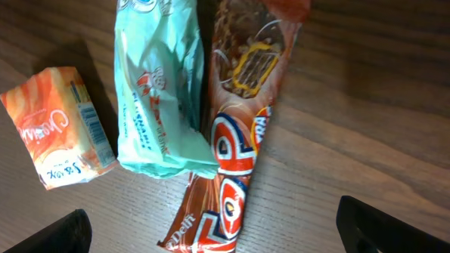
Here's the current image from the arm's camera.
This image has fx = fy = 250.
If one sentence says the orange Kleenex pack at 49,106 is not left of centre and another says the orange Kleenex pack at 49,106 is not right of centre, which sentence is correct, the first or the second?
the second
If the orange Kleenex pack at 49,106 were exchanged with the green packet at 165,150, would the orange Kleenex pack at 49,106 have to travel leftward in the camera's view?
no
